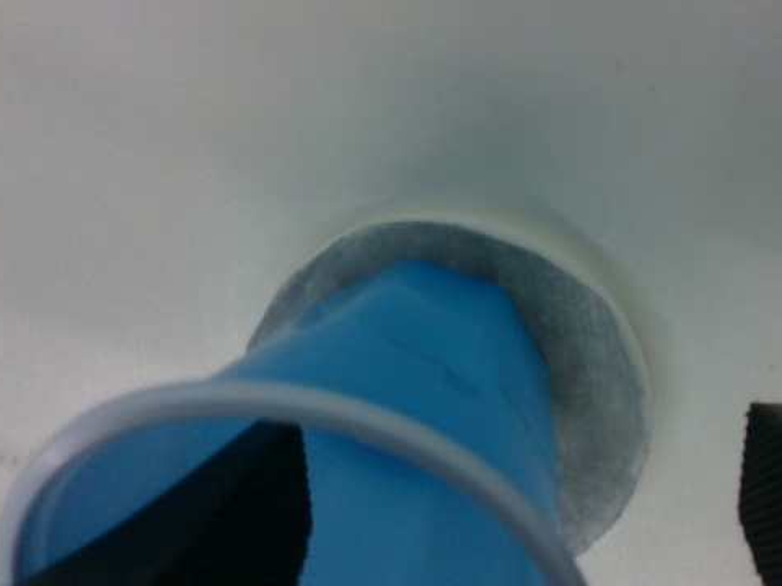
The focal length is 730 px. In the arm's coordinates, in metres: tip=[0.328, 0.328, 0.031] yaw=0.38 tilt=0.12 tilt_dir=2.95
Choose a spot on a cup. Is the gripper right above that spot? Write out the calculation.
Cup: at (426, 367)
Going straight down, the gripper lands at: (542, 417)
Gap right in the image ≈ -0.022 m
Gap up in the image ≈ 0.012 m
Image right, in the arm's axes = (cos(yaw), sin(yaw)) = (cos(0.38), sin(0.38)) = (0.929, 0.371)
Image up, in the arm's axes = (-sin(yaw), cos(yaw)) = (-0.371, 0.929)
Move = gap right × image right + gap up × image up = -0.022 × (0.929, 0.371) + 0.012 × (-0.371, 0.929) = (-0.025, 0.003) m
Target = tip + move = (0.328, 0.328) + (-0.025, 0.003) = (0.303, 0.331) m
Distance to move = √((-0.025)² + 0.003²) = 0.025 m
Lined up (within 0.02 m)? 0.025 ≥ 0.02, so no
